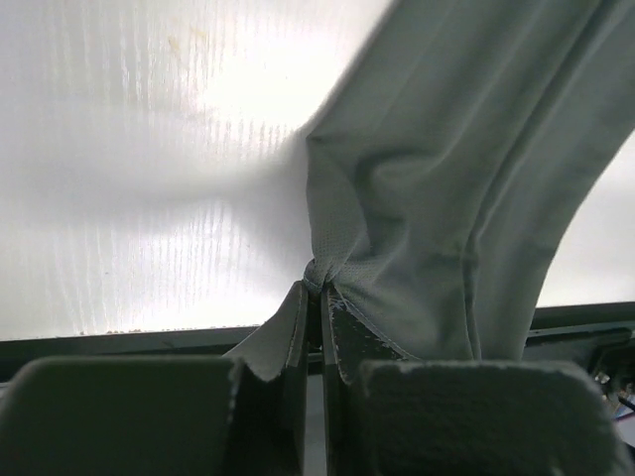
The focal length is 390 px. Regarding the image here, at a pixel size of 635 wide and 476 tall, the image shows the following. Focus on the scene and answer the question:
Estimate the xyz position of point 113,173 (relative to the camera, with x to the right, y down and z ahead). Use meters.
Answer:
(-0.087, -0.031, 0.163)

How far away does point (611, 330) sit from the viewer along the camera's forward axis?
1.230 ft

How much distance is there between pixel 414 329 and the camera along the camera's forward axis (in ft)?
0.801

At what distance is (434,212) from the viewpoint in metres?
0.230

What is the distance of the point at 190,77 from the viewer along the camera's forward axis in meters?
0.160

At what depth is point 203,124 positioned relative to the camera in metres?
0.169

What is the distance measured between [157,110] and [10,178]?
0.204 ft

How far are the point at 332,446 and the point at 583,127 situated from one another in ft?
0.919

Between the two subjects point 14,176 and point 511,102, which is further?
point 511,102

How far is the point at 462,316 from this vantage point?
25.7cm

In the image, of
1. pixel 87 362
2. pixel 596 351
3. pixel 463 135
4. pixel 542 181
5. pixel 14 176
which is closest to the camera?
pixel 87 362

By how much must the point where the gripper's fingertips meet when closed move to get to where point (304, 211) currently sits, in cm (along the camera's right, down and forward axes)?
(-0.6, -3.5, 5.5)

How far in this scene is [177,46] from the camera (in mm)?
153

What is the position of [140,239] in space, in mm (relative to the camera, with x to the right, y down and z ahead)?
(-83, -3, 179)

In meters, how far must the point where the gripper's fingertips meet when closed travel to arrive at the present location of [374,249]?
0.074

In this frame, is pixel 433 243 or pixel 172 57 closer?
pixel 172 57

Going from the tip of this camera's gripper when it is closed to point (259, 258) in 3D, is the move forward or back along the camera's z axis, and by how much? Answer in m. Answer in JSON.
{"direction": "forward", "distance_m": 0.057}

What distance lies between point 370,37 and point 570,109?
151mm

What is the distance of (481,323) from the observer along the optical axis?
0.922 ft

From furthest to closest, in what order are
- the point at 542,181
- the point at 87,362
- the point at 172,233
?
the point at 542,181, the point at 172,233, the point at 87,362

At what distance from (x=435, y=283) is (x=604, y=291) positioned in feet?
0.705

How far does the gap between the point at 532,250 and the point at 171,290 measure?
0.802 ft

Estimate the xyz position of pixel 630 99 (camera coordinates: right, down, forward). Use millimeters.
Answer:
(203, -94, 247)

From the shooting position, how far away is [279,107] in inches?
7.02

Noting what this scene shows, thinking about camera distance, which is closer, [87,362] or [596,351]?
[87,362]

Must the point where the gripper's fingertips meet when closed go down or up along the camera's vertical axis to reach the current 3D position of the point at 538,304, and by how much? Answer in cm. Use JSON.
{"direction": "down", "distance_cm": 3.2}

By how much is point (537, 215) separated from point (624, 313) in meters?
0.203
